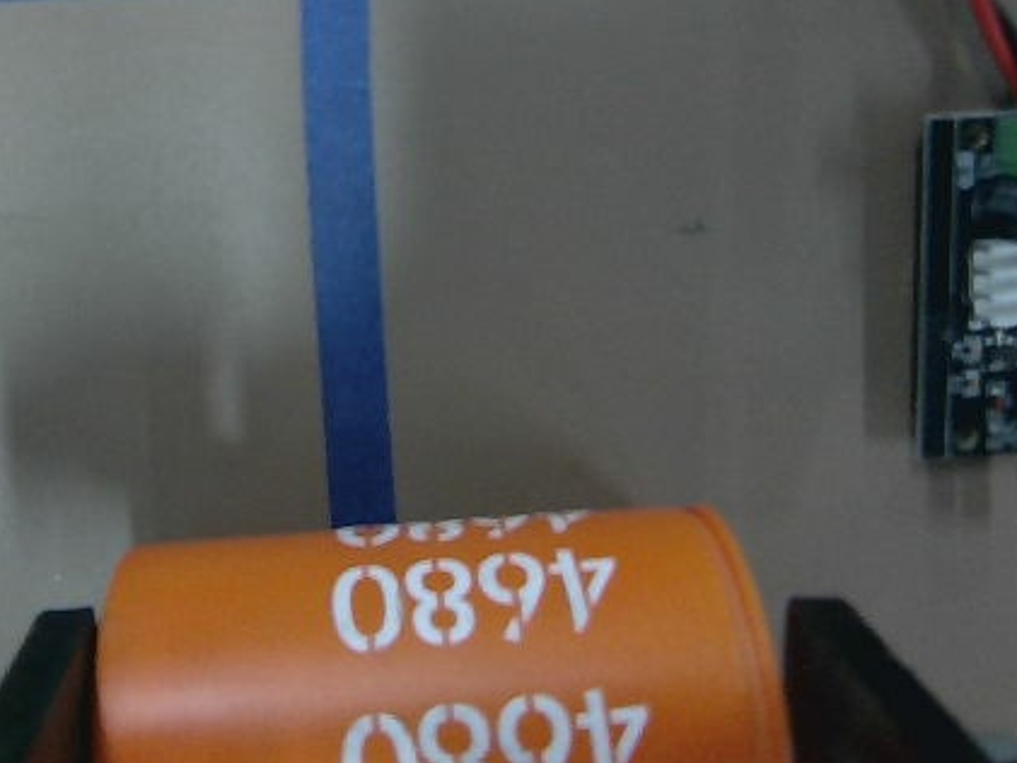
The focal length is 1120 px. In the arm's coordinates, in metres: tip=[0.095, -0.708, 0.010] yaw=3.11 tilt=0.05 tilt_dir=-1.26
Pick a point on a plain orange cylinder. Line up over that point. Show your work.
Plain orange cylinder: pixel (535, 657)
Spot straight below the gripper: (431, 630)
Gap right in the picture ~ 0.011 m
Gap up in the picture ~ 0.010 m, after correcting for the viewing angle (in raw pixels, the point is below the landing spot)
Picture right, in the arm's axes = (cos(yaw), sin(yaw)) = (cos(3.11), sin(3.11)) = (-1.000, 0.032)
Picture up, in the arm's axes = (-sin(yaw), cos(yaw)) = (-0.032, -1.000)
Move = gap right * picture right + gap up * picture up = 0.011 * (-1.000, 0.032) + 0.010 * (-0.032, -1.000) = (-0.011, -0.010) m
New position = tip + move = (0.095, -0.708) + (-0.011, -0.010) = (0.084, -0.718) m
Distance to move = sqrt((-0.011)**2 + (-0.010)**2) = 0.015 m
Lined up before the move (within 0.02 m)? 0.015 < 0.02, so yes
